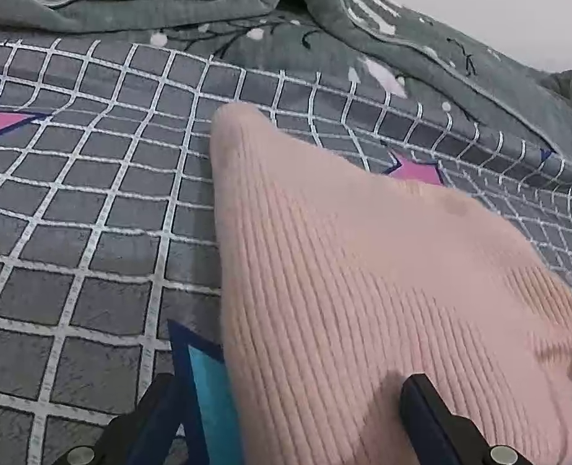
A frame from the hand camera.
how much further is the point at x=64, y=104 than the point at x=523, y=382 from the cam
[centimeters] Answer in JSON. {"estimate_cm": 19}
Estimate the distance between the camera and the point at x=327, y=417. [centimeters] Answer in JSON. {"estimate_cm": 10}
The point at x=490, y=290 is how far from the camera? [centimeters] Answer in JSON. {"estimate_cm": 17}
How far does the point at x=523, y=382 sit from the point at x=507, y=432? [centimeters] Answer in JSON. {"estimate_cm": 3}
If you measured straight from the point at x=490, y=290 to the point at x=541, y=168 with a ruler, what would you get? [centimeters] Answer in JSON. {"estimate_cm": 41}
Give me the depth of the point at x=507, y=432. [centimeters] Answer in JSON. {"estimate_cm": 10}
